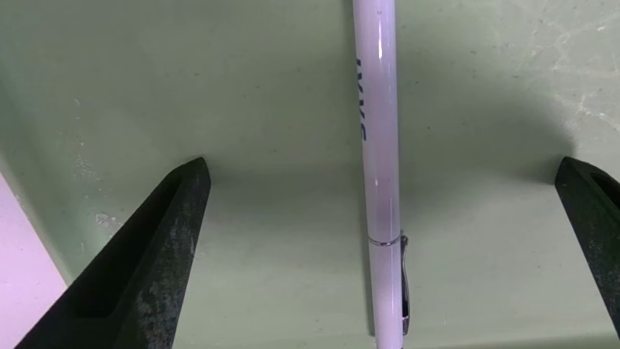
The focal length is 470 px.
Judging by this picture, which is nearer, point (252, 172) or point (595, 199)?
point (595, 199)

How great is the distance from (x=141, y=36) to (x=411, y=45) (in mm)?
63

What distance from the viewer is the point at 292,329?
15.5 cm

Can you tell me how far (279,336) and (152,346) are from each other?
77mm

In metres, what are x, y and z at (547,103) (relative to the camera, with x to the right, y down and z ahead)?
(0.060, -0.018, 0.112)

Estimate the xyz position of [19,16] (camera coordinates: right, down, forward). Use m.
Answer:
(-0.067, -0.036, 0.113)

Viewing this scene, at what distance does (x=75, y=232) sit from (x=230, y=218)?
0.152 feet

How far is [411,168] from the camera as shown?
0.123 meters

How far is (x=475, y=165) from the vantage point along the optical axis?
4.78 inches

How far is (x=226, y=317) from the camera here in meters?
0.154

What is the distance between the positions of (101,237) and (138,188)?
23 millimetres

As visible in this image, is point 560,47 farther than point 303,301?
No

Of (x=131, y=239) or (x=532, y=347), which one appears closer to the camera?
(x=131, y=239)

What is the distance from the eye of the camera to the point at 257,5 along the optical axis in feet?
0.352

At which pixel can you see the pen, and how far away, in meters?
[381, 144], 0.118 meters

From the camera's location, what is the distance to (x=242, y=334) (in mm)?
158

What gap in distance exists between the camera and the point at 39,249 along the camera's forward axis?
5.84 inches

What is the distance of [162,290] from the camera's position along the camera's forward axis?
9.1 cm
